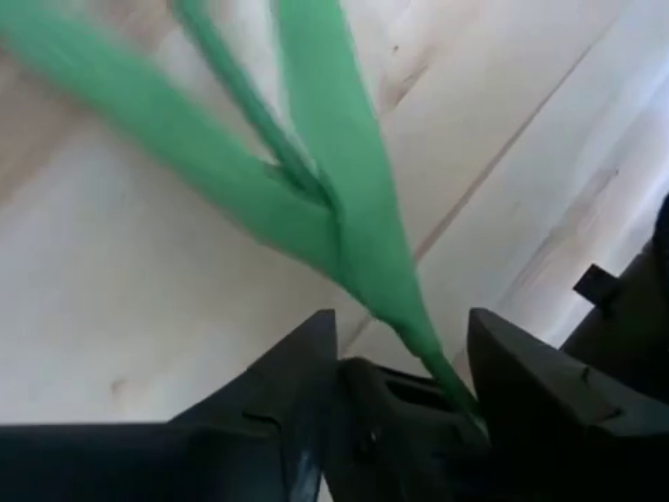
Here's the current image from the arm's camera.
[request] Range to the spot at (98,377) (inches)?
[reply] Approximately 4.3 in.
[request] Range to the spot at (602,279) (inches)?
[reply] Approximately 5.4 in.
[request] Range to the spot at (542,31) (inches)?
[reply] Approximately 6.0 in.
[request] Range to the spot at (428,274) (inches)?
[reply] Approximately 6.0 in.
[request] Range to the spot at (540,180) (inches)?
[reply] Approximately 6.7 in.
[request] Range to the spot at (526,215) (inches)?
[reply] Approximately 6.7 in.
